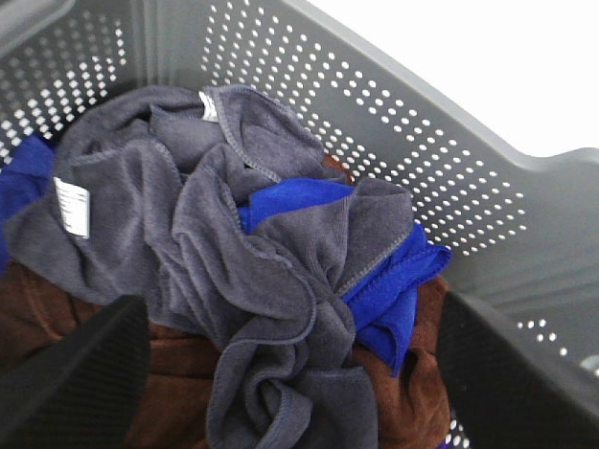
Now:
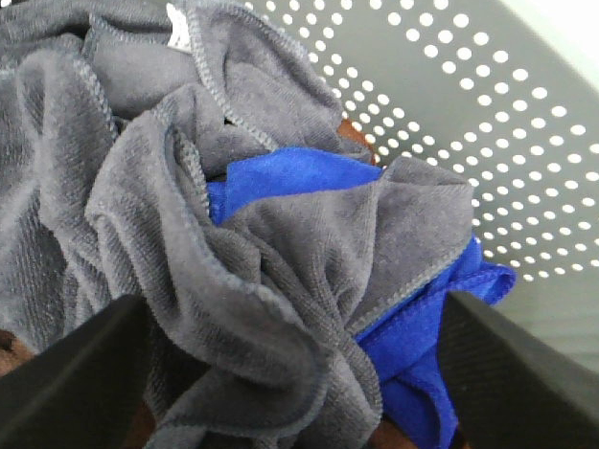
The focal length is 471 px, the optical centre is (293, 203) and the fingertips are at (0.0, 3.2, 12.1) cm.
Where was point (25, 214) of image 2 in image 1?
[135, 237]
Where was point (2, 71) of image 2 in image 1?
[107, 152]
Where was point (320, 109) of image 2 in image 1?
[308, 150]
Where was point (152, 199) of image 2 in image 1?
[208, 221]
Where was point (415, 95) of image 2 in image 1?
[369, 136]
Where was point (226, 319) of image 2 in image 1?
[259, 282]
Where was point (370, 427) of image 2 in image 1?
[348, 342]
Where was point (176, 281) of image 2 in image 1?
[228, 267]
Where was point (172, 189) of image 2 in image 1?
[224, 213]
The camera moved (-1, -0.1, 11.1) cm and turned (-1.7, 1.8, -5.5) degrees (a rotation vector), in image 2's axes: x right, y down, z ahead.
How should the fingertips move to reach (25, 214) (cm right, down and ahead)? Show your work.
In image 1: (135, 237)
Lens distortion: small
Without the rotation = (135, 237) rotated by (1.7, -1.8, 5.5) degrees = (117, 207)
Disparity in x = 117 − 25 = 92 px
Pixels from centre = 117 − 293 = -176 px
Depth = (focal length × move right − pixels from centre × move ahead) ÷ disparity = (471 × (-1) − (-176) × 11.1) ÷ 92 = (-471 − (-1953.6)) ÷ 92 = 1482.6 ÷ 92 = 16.1 cm
Right of the camera ≈ -9.0 cm
Down from the camera ≈ 0.4 cm
Offset = (right, down, depth) − fingertips = (-9.0, 0.4, 16.1) − (0.0, 3.2, 12.1) = (-9.0, -2.8, 4.0) cm
Between the fingers? no
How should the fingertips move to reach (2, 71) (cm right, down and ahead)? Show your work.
In image 1: (107, 152)
Lens distortion: small
Without the rotation = (107, 152) rotated by (1.7, -1.8, 5.5) degrees = (95, 118)
Disparity in x = 95 − 2 = 93 px
Pixels from centre = 95 − 293 = -198 px
Depth = (focal length × move right − pixels from centre × move ahead) ÷ disparity = (471 × (-1) − (-198) × 11.1) ÷ 93 = (-471 − (-2197.8)) ÷ 93 = 1726.8 ÷ 93 = 18.6 cm
Right of the camera ≈ -11.3 cm
Down from the camera ≈ -5.1 cm
Offset = (right, down, depth) − fingertips = (-11.3, -5.1, 18.6) − (0.0, 3.2, 12.1) = (-11.3, -8.3, 6.5) cm
Between the fingers? no
